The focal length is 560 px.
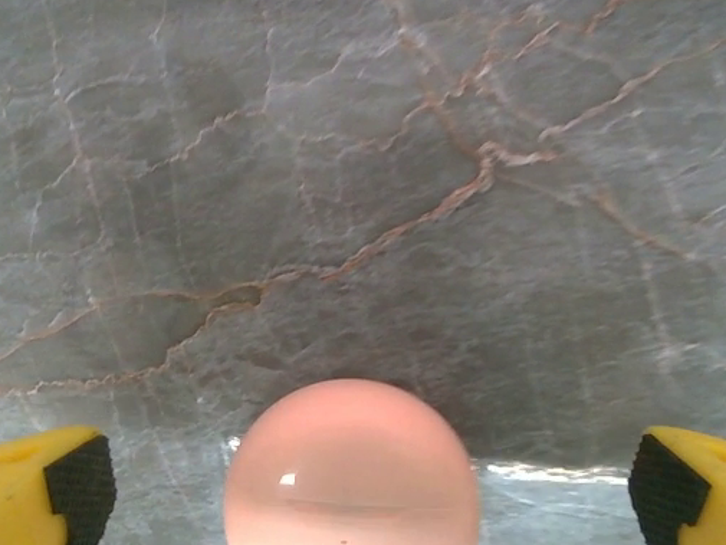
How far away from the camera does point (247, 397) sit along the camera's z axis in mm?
121

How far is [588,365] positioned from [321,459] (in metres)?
0.06

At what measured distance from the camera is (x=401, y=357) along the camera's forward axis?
0.12 metres

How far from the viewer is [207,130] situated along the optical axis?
11.4 centimetres

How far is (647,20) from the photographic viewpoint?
0.340ft

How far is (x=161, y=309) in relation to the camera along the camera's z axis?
0.395 feet

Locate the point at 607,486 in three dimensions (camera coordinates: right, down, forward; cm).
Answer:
(5.1, 4.4, 11.8)

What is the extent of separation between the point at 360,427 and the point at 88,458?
0.04 meters

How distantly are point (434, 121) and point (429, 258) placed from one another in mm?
27

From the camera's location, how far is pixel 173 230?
0.12 metres

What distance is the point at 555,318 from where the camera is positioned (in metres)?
0.11

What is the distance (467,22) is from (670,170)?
4.9cm

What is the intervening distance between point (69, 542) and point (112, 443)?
0.04m

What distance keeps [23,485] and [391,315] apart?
6.8cm

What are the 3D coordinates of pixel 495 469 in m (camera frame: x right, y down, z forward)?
(0.028, 0.041, 0.119)

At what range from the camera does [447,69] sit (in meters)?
0.11

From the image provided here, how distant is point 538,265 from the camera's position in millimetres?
112

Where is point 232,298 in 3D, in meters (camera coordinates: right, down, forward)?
(-0.027, 0.005, 0.119)
